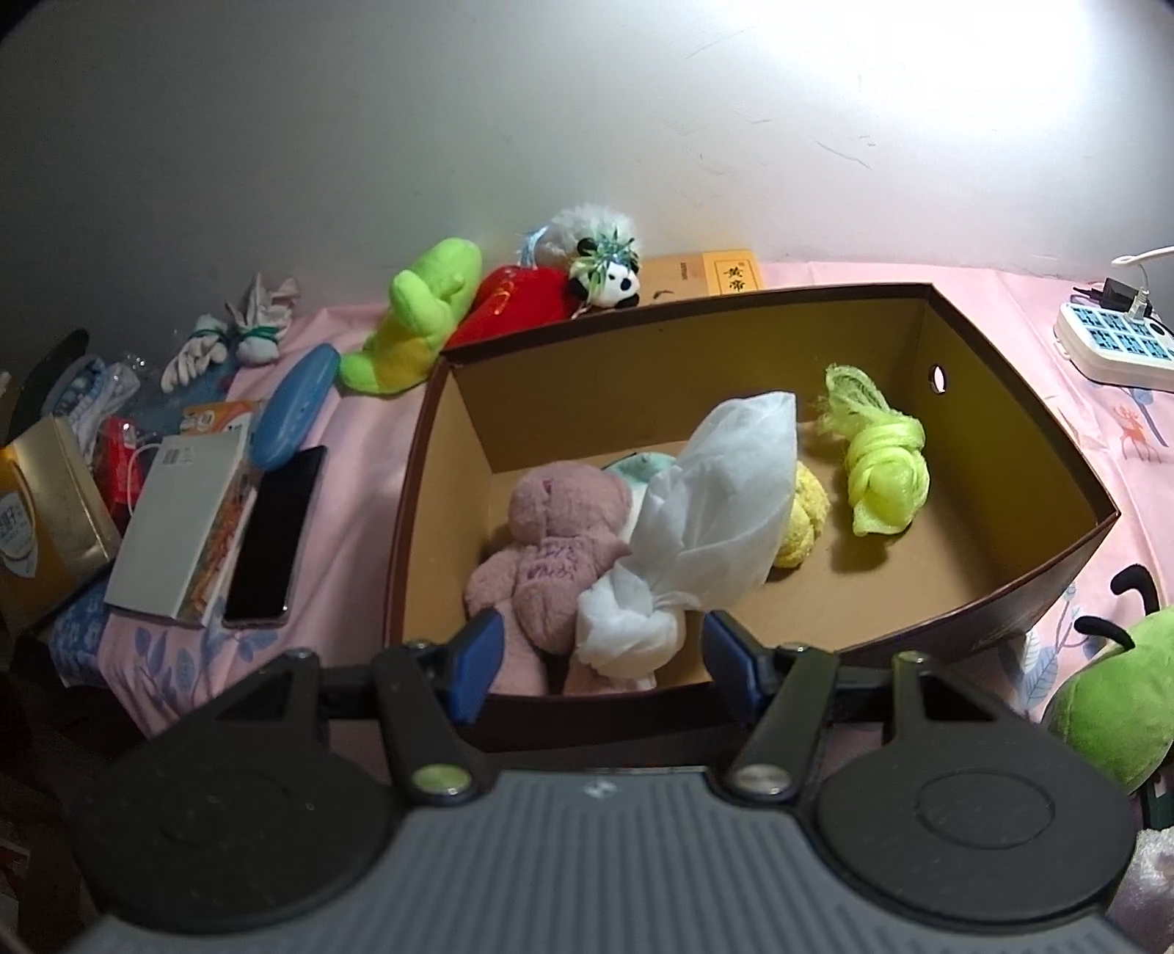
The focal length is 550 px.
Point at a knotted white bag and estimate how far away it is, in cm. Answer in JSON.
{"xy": [705, 514], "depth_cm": 22.5}
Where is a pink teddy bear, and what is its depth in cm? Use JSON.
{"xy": [551, 544], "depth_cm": 28.4}
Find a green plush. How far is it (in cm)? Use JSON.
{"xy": [419, 323], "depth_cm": 44.0}
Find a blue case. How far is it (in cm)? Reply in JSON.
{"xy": [294, 412], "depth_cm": 43.3}
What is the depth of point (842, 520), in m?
0.32
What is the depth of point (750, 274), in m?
0.51
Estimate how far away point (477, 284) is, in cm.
54.3
